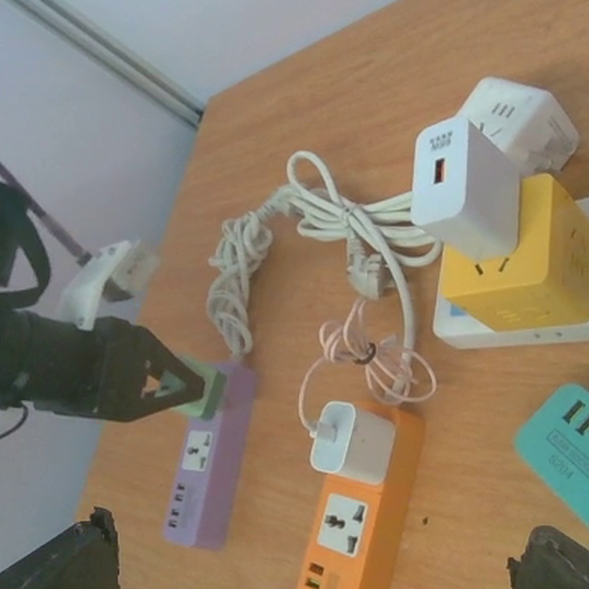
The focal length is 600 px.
Measured from the fingertips, the purple strip is forty-one centimetres away.
The lateral offset of the green plug from the gripper fingertips is nine centimetres left.
Moving straight along its axis, the tool tip reaches the level of the green plug after thirty-five centimetres.
